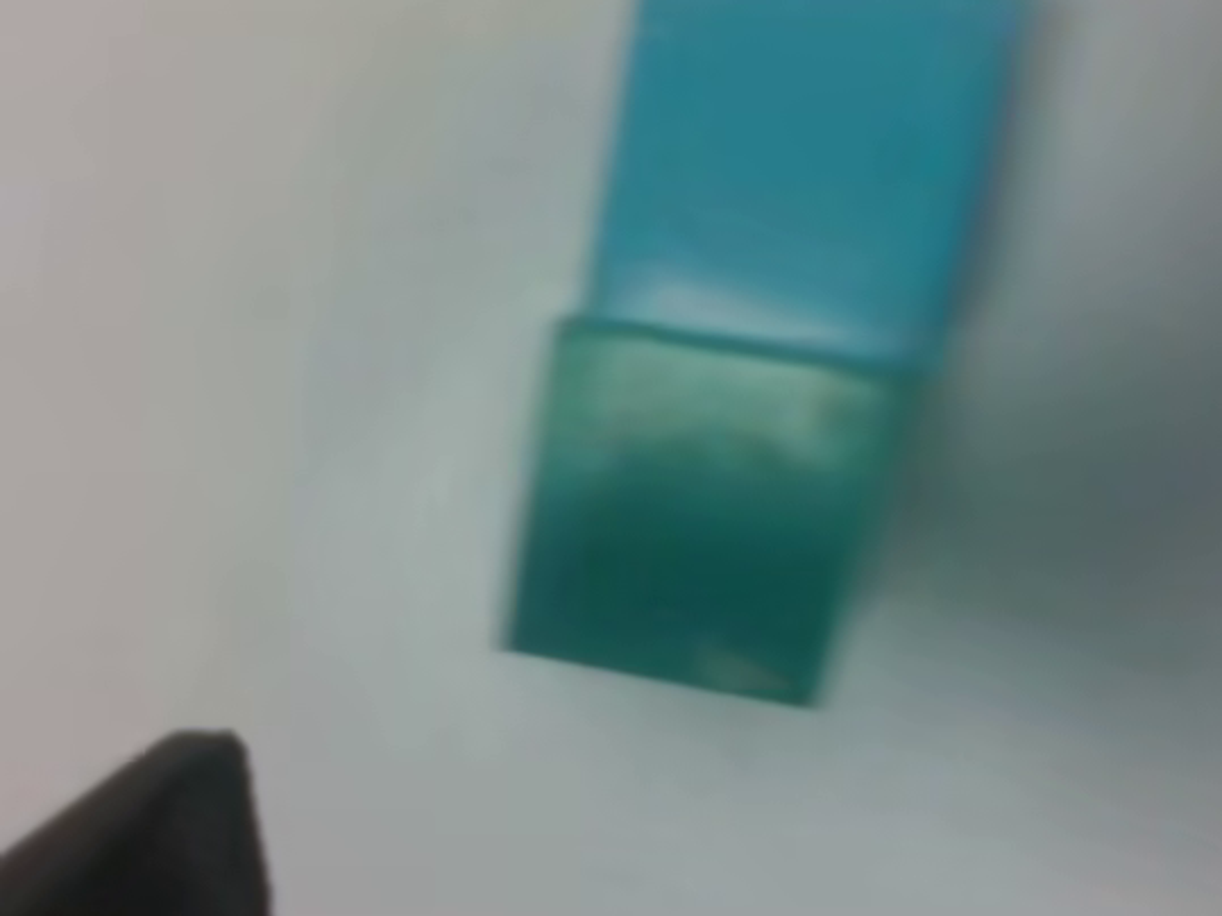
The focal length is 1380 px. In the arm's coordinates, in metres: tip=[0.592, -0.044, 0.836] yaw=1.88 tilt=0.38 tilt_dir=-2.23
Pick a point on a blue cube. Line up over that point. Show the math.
Blue cube: at (808, 132)
Going straight down, the gripper lands at: (812, 672)
Offset right in the picture ≈ -0.001 m
Offset up in the picture ≈ 0.060 m
Picture right, in the arm's axes = (cos(yaw), sin(yaw)) = (cos(1.88), sin(1.88)) = (-0.304, 0.953)
Picture up, in the arm's axes = (-sin(yaw), cos(yaw)) = (-0.953, -0.304)
Move = offset right × picture right + offset up × picture up = -0.001 × (-0.304, 0.953) + 0.060 × (-0.953, -0.304) = (-0.057, -0.019) m
Goal = tip + move = (0.592, -0.044) + (-0.057, -0.019) = (0.535, -0.063) m
Distance to move = √((-0.057)² + (-0.019)²) = 0.060 m
Lined up before moving (within 0.02 m)? 0.060 ≥ 0.02, so no
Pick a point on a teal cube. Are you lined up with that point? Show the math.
Teal cube: at (692, 515)
Going straight down, the gripper lands at: (812, 672)
Offset right in the picture ≈ -0.013 m
Offset up in the picture ≈ 0.017 m
Picture right, in the arm's axes = (cos(yaw), sin(yaw)) = (cos(1.88), sin(1.88)) = (-0.304, 0.953)
Picture up, in the arm's axes = (-sin(yaw), cos(yaw)) = (-0.953, -0.304)
Move = offset right × picture right + offset up × picture up = -0.013 × (-0.304, 0.953) + 0.017 × (-0.953, -0.304) = (-0.012, -0.018) m
Goal = tip + move = (0.592, -0.044) + (-0.012, -0.018) = (0.580, -0.062) m
Distance to move = √((-0.012)² + (-0.018)²) = 0.022 m
Lined up (within 0.02 m)? 0.022 ≥ 0.02, so no
